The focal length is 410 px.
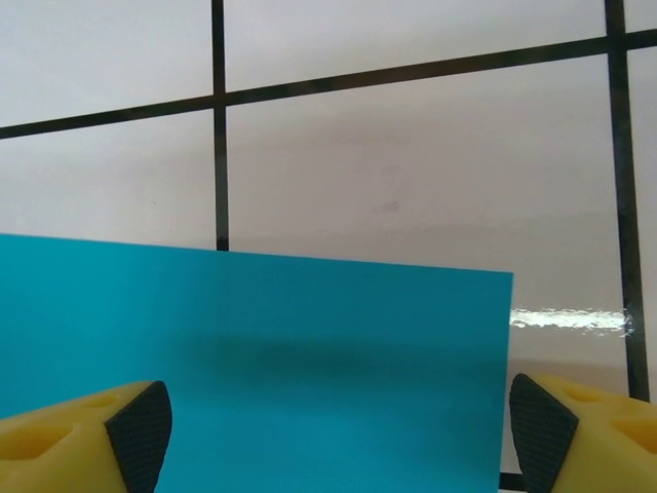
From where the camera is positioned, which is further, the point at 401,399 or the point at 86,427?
the point at 401,399

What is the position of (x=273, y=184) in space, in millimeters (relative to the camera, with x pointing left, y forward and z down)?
(15, 110, -18)

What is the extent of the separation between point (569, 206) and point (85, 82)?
0.467 ft

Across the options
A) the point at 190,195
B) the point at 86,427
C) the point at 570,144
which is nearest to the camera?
the point at 86,427

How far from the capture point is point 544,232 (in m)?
0.09

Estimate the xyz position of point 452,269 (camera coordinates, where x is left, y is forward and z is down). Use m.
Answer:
(-0.030, 0.098, 0.005)

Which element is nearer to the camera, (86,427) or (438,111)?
(86,427)

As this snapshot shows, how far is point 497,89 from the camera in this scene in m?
0.10

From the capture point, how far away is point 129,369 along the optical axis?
0.393 feet

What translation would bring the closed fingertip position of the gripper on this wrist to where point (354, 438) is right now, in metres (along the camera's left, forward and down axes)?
(-0.005, 0.010, 0.013)

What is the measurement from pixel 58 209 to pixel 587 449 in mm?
149

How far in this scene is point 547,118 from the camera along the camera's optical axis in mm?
94

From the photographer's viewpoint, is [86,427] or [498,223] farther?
[498,223]

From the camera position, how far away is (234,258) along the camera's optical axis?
112 millimetres

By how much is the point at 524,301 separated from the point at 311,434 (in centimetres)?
6.3

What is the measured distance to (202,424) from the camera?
0.372ft

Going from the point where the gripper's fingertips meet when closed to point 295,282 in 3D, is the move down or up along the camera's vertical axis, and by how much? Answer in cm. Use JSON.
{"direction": "up", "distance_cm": 2.6}

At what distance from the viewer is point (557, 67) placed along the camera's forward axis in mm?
93

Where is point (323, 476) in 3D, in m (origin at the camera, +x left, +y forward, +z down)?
(0.001, 0.104, 0.058)

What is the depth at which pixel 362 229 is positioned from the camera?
10.4 cm

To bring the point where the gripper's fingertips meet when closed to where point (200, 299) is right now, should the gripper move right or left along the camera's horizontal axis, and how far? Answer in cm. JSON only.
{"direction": "left", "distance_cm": 3.8}

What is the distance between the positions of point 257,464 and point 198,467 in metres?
0.02

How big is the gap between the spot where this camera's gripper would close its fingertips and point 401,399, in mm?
18

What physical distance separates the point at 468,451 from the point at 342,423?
31 mm

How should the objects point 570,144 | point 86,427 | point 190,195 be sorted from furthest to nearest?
point 190,195, point 570,144, point 86,427

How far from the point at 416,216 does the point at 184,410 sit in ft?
0.28

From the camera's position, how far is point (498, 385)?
95 mm
